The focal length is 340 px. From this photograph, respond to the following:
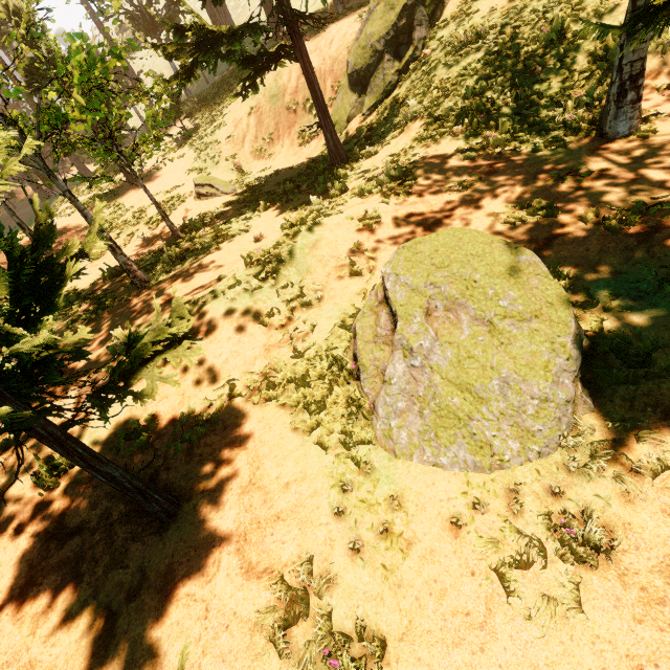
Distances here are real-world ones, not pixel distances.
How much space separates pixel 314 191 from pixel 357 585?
11155 millimetres

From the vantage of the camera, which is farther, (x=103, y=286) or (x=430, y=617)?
(x=103, y=286)

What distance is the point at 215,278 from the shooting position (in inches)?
327

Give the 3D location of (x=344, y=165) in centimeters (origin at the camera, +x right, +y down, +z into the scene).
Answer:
(36, -618, 1225)

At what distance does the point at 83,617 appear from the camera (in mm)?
3645

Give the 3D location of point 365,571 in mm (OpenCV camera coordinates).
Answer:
(281, 2150, 3051)

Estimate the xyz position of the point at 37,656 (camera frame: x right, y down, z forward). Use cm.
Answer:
(-311, 336, 350)

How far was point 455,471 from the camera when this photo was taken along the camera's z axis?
11.3 ft

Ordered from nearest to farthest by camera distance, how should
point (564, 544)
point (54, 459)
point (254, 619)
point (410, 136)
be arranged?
point (564, 544) → point (254, 619) → point (54, 459) → point (410, 136)

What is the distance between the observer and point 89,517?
459cm

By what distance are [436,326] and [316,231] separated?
3.93m

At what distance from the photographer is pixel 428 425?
367cm

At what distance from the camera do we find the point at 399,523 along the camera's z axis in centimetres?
325

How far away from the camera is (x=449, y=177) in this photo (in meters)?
8.13

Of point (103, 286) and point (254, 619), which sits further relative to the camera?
point (103, 286)

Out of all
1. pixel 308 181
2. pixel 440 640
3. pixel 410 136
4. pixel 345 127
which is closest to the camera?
pixel 440 640

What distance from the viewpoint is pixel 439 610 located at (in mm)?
2684

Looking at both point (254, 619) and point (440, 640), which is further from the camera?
point (254, 619)

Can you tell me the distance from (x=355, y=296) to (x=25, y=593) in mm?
6054

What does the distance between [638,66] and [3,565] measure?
1341 centimetres

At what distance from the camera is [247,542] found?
3584 millimetres

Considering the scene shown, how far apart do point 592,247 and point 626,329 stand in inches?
69.2

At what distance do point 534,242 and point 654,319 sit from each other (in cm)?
224
